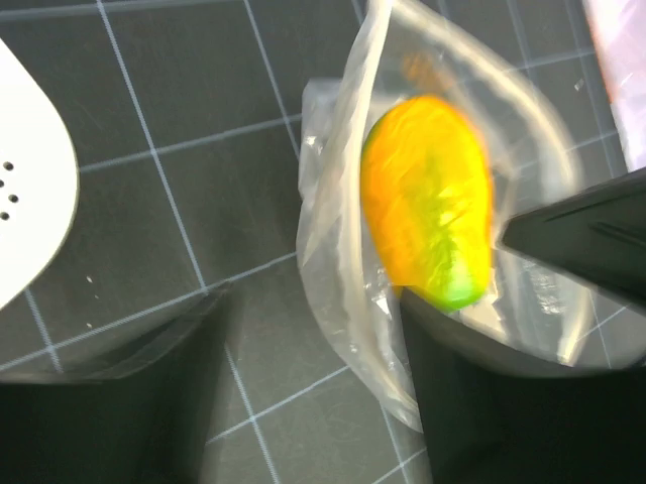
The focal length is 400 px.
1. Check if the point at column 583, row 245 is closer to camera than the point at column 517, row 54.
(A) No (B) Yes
(B)
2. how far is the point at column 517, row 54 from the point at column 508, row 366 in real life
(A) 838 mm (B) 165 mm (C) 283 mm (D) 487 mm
(D)
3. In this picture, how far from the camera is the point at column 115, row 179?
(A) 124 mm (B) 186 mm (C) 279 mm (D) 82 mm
(C)
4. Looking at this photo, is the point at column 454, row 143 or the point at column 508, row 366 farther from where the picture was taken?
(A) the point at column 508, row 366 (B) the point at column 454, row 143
(B)
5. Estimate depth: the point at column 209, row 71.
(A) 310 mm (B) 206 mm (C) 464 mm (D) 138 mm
(A)
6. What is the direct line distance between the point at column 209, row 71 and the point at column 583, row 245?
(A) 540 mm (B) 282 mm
(B)
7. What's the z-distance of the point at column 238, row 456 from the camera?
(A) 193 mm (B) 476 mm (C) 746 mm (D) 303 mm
(D)
